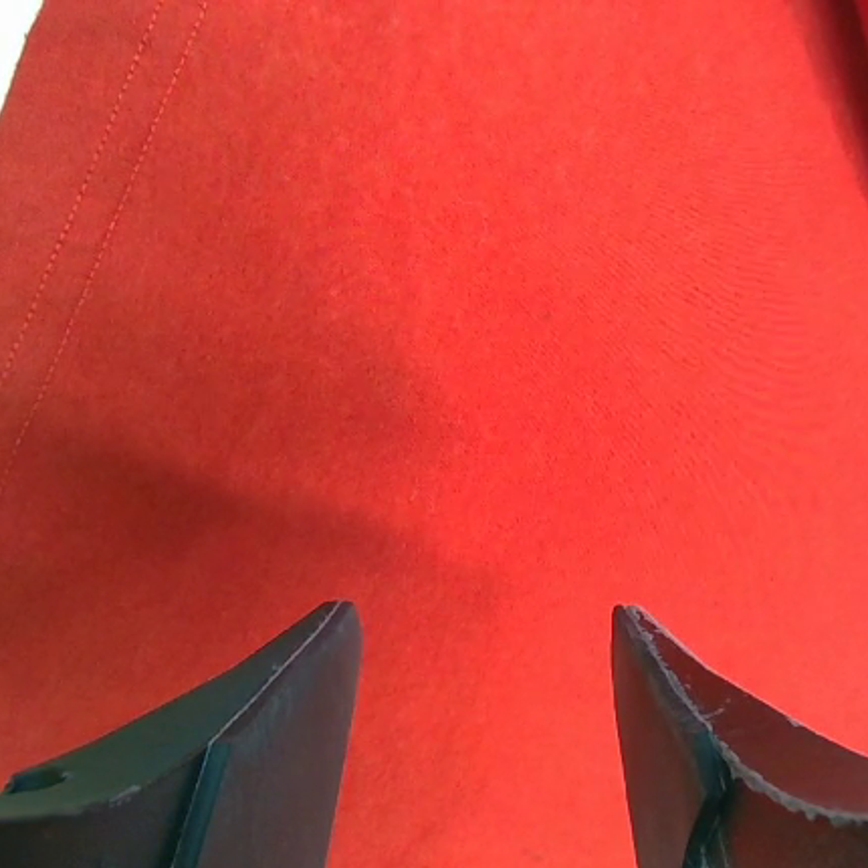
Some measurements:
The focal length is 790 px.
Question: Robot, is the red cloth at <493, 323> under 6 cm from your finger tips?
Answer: No.

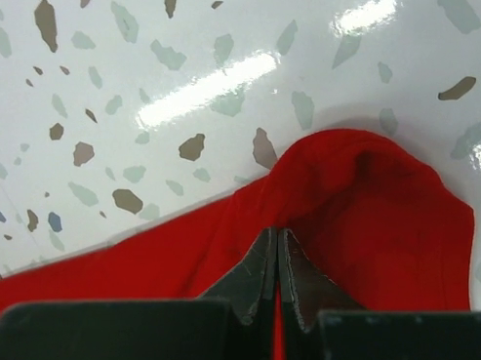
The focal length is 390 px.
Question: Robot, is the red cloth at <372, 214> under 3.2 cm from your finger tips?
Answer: No.

